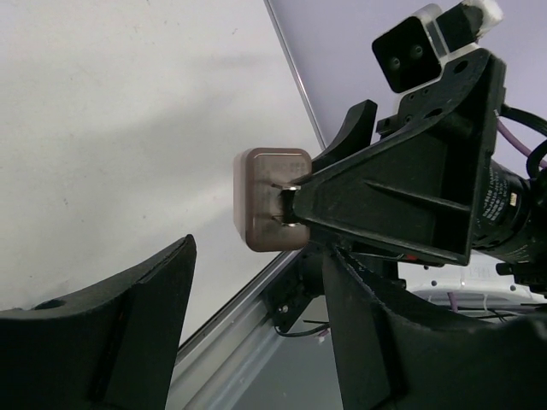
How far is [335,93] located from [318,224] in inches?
24.30

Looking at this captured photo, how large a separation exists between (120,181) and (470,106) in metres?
0.31

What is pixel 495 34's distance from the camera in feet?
1.68

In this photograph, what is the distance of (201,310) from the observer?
0.38 m

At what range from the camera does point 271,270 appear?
1.575ft

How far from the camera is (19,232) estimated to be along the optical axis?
264 mm

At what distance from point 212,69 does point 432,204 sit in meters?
0.41

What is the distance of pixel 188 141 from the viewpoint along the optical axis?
413mm

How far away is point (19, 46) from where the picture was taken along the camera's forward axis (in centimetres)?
29.0

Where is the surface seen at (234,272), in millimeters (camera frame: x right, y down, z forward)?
(-48, 84, 430)

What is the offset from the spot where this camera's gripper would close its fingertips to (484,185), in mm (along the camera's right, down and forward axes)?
(104, -28, 4)

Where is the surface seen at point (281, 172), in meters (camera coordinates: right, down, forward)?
(0.004, -0.013, 0.128)

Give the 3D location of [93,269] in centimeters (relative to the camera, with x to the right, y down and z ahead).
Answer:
(-16.2, 5.7, 30.1)

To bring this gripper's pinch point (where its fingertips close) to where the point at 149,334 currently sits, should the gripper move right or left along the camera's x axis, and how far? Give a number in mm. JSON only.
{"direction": "left", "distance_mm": 29}

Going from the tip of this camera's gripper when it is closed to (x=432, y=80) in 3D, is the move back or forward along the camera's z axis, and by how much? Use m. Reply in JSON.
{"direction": "forward", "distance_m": 0.064}

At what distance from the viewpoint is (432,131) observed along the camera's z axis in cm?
15.0

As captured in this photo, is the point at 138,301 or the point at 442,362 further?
the point at 138,301

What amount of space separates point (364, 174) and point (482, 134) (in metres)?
0.06

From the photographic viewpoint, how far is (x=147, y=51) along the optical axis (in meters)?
0.39

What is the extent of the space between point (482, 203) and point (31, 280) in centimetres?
32.0

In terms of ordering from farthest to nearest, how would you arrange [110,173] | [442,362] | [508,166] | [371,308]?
[508,166] → [110,173] → [371,308] → [442,362]

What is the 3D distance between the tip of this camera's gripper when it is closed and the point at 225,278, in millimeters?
281

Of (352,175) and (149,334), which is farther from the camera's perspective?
(352,175)

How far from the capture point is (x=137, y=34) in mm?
386

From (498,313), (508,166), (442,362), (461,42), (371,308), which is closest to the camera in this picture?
(442,362)

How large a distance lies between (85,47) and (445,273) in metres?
0.48

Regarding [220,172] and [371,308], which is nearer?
[371,308]
